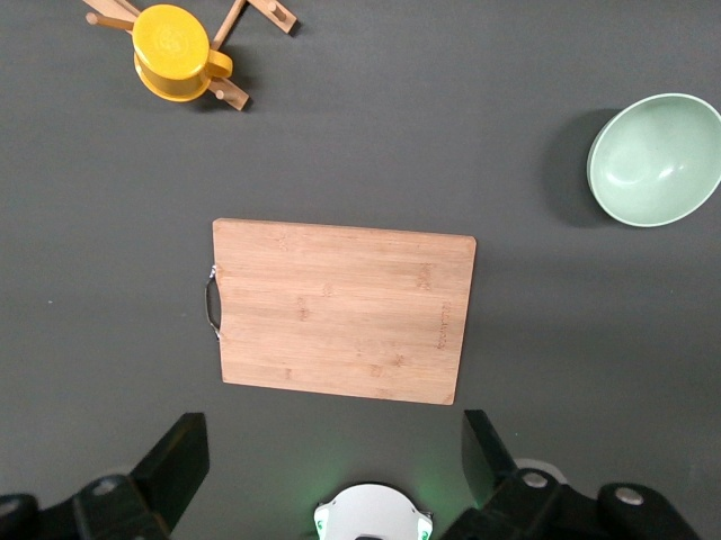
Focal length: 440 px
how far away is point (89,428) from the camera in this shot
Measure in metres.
0.683 m

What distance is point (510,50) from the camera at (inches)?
18.6 in

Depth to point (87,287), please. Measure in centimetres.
60.6 cm

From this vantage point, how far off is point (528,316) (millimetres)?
565 mm

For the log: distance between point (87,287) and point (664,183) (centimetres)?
74.3 cm

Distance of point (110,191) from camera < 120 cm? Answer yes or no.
Yes

